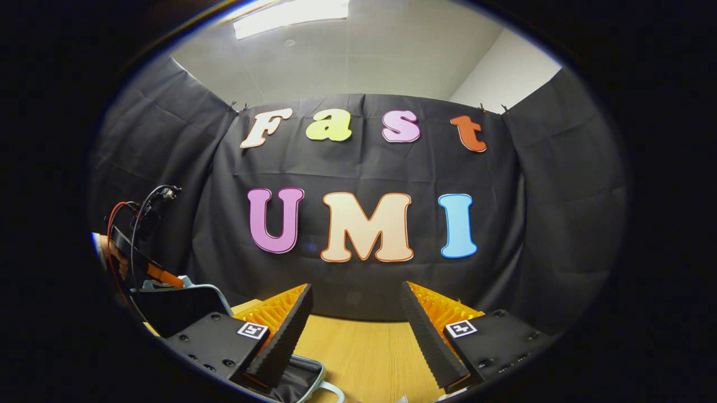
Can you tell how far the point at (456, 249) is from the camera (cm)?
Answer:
About 68.5 cm.
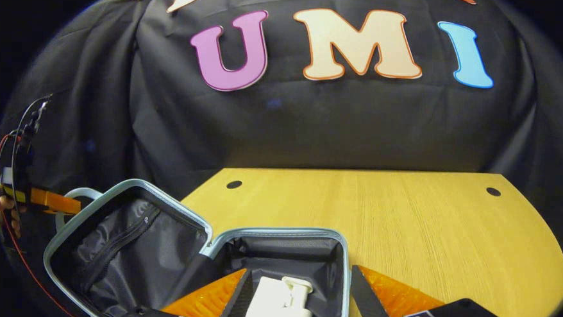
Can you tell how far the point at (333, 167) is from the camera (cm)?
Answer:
About 68.9 cm.
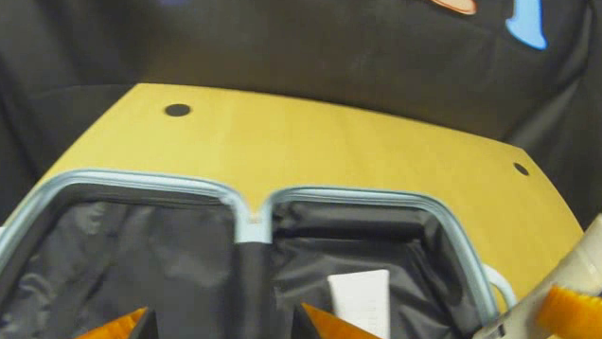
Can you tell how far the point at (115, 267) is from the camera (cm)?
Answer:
About 21.6 cm.
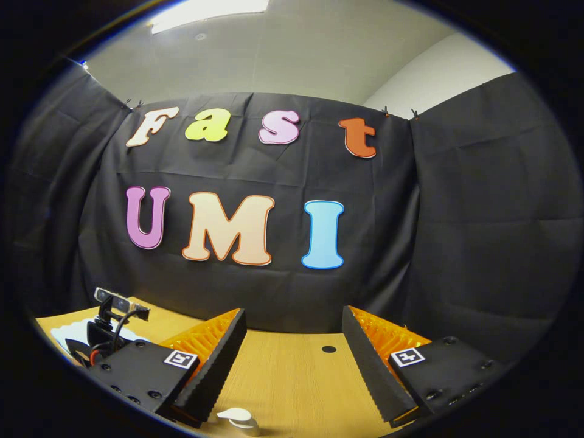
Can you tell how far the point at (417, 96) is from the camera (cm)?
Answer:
About 103.7 cm.
